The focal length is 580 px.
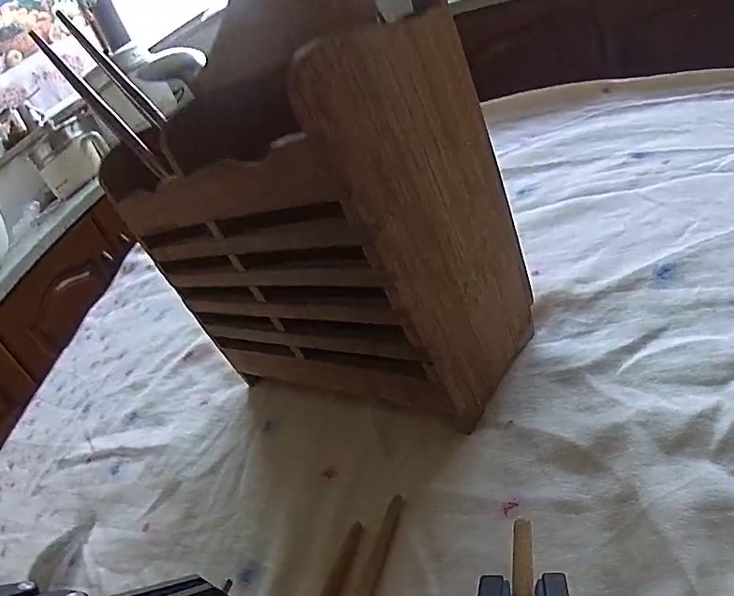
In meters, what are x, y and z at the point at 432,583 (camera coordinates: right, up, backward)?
(0.017, -0.084, -0.155)

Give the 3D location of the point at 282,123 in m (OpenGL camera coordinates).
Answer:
(-0.033, 0.064, -0.204)

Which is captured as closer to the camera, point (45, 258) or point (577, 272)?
point (577, 272)

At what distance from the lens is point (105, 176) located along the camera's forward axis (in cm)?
23.6

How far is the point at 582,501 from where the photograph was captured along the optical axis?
15.3 cm

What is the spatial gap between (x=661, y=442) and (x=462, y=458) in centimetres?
6.7

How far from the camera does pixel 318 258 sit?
18.5cm

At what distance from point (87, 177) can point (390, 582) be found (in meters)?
1.571

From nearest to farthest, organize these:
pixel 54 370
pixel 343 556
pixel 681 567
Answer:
pixel 681 567 → pixel 343 556 → pixel 54 370

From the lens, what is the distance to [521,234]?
0.942 feet

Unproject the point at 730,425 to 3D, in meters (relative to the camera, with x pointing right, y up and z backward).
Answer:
(0.110, -0.035, -0.148)

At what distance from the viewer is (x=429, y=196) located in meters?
0.171

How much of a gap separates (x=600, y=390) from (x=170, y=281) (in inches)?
7.57

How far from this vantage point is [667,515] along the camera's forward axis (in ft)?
0.446

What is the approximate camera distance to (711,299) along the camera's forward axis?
0.194m

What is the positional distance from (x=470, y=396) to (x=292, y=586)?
0.297 ft

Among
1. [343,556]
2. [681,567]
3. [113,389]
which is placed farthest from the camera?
[113,389]

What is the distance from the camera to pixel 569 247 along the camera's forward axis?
0.260 m

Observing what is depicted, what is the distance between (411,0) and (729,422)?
166 millimetres

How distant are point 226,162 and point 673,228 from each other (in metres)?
0.195

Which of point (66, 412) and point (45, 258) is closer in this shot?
point (66, 412)

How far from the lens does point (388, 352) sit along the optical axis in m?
0.193

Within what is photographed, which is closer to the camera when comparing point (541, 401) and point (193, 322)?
point (541, 401)
